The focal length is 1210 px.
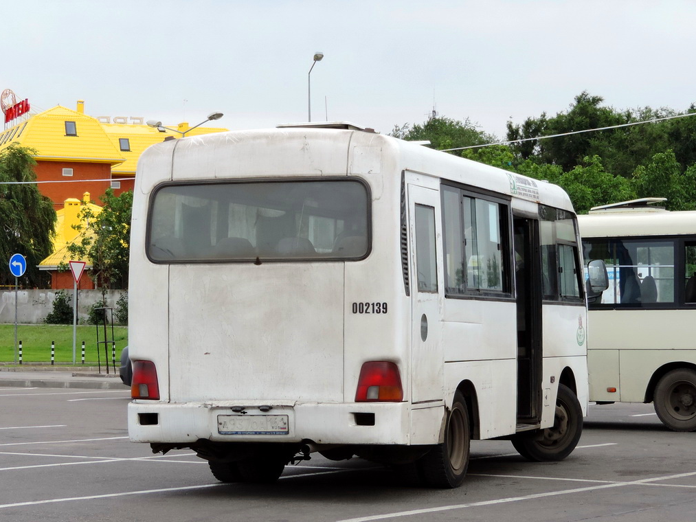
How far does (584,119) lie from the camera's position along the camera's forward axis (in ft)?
232

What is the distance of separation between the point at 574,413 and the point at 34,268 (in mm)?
62561

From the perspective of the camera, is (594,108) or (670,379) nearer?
(670,379)

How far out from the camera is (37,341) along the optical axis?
53.0m

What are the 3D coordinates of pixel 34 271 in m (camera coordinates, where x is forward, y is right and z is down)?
(72.11, -18.74, 0.64)

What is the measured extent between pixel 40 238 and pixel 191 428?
65716mm

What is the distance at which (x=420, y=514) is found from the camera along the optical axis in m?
8.74

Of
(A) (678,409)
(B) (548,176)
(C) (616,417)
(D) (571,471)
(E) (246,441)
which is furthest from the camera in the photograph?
(B) (548,176)

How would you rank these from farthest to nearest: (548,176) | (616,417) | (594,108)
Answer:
(594,108) > (548,176) > (616,417)

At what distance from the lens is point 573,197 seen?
47.3 metres

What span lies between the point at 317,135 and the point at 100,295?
53317 millimetres

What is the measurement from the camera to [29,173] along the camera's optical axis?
239 ft

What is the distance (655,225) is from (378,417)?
32.0 ft

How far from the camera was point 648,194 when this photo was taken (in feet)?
159

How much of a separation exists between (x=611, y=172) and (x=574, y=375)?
193ft

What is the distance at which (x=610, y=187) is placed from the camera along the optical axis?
49947 millimetres

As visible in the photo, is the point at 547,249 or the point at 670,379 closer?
the point at 547,249

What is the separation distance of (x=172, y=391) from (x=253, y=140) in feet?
6.86

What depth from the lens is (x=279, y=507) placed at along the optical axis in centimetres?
912

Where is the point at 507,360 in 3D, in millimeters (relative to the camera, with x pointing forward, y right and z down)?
(11454, 1511, 947)

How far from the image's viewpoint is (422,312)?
948 cm

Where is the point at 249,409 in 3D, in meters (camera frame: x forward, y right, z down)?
(9.23, -0.75, 1.13)

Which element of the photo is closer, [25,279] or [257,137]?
[257,137]
